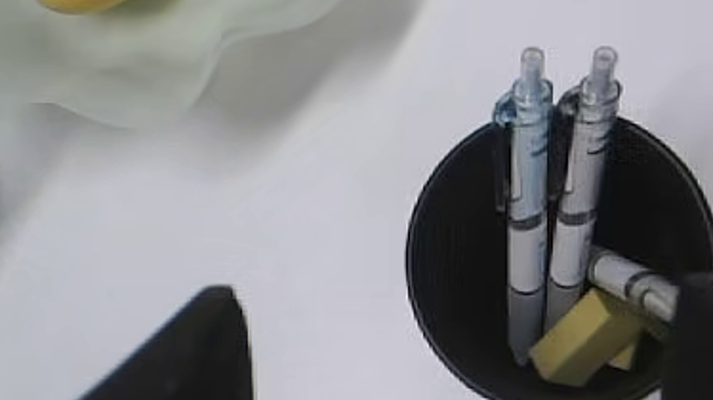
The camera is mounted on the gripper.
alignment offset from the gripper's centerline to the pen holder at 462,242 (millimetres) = 3 to the right, 65 down
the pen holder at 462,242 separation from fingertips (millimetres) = 157
